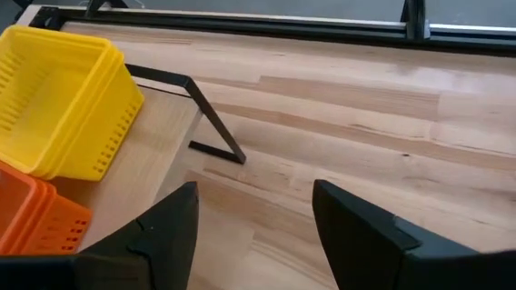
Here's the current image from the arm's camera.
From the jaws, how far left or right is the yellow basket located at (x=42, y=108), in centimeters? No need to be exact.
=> Left: 21 centimeters
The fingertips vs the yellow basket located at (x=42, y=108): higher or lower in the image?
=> Lower
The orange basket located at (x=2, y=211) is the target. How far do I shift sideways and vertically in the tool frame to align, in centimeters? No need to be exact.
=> Left: 23 centimeters / down: 10 centimeters
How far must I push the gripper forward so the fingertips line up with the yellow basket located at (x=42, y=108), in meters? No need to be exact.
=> 0.20 meters
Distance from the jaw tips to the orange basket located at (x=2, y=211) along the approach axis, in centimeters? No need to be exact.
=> 14 centimeters
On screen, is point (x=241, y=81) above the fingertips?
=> Yes
